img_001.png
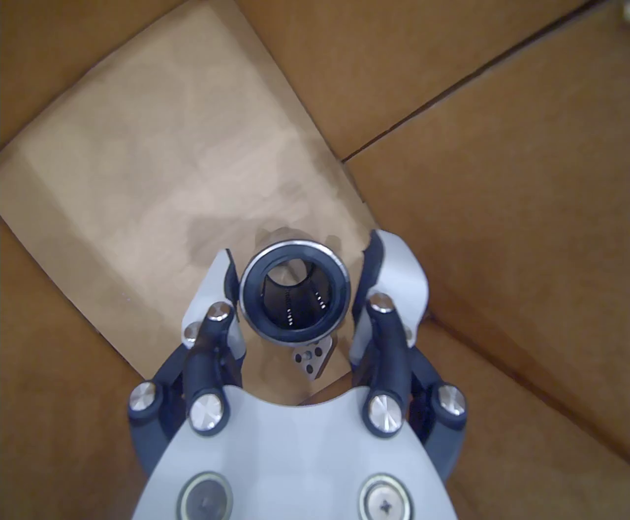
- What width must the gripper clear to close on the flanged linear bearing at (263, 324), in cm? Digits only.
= 4.9
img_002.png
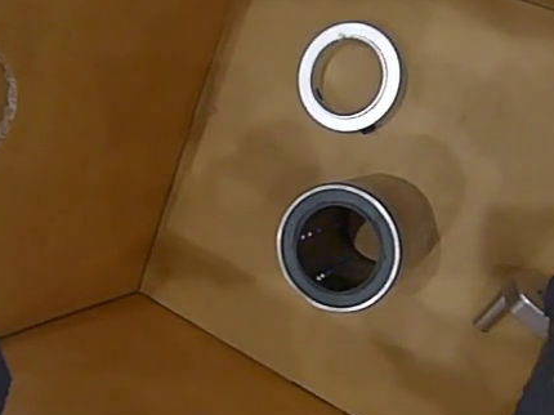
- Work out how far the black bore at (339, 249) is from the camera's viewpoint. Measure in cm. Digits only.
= 27.2
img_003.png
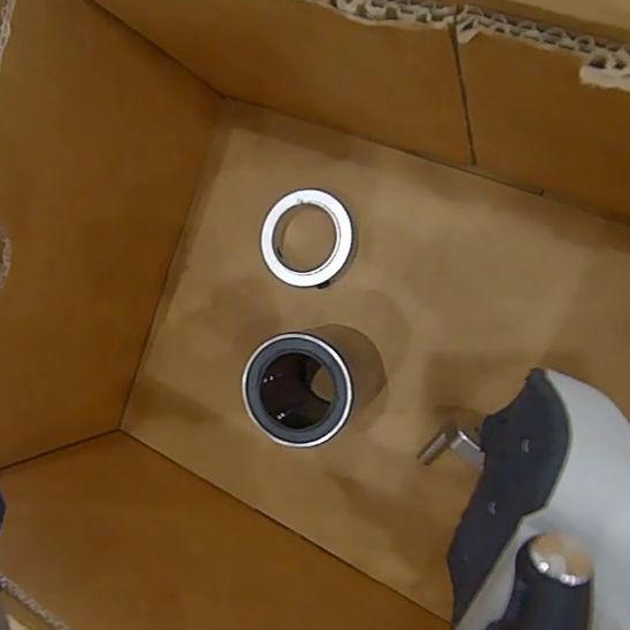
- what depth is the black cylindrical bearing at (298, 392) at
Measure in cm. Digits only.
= 27.4
